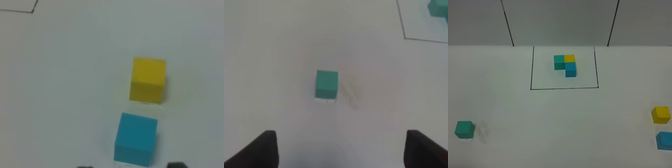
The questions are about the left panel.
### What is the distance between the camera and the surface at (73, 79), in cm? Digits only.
45.6

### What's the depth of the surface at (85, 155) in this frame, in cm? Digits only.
38.5

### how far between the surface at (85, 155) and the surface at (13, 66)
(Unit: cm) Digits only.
16.6

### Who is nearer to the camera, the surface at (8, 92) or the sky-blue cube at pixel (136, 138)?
sky-blue cube at pixel (136, 138)

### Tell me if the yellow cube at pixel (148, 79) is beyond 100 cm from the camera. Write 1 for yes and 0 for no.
0

